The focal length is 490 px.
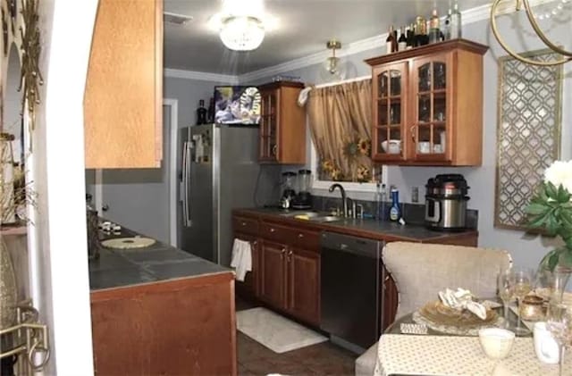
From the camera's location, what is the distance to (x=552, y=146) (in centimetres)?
296

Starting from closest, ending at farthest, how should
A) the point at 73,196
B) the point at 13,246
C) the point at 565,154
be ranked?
the point at 73,196
the point at 13,246
the point at 565,154

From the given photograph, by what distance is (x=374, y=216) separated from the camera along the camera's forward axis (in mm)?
4156

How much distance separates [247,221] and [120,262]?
2291 mm

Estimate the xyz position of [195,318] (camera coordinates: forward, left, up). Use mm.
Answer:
(2178, 400, -576)

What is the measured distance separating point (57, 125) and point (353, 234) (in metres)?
2.47

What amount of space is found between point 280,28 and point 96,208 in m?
2.85

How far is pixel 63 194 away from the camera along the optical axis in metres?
1.28

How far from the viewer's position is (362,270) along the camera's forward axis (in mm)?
3330

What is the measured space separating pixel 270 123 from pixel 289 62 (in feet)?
2.26

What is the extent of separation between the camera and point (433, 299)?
2.27m

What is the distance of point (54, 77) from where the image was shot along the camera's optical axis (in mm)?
1241

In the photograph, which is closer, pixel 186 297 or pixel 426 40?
pixel 186 297

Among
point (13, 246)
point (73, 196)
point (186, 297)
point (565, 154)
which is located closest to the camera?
point (73, 196)

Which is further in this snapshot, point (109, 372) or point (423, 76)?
point (423, 76)

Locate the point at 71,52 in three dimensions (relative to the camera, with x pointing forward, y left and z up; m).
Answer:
(1.21, 0.53, 0.33)

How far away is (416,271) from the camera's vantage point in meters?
2.28

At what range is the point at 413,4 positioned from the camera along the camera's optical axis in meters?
3.27

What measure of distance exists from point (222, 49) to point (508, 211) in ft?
9.43

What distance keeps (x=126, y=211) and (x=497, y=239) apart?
386 cm

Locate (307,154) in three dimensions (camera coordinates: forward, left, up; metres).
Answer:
(4.98, -0.22, 0.34)

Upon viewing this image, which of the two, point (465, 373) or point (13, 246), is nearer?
point (465, 373)

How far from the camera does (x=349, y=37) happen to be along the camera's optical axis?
4.13m
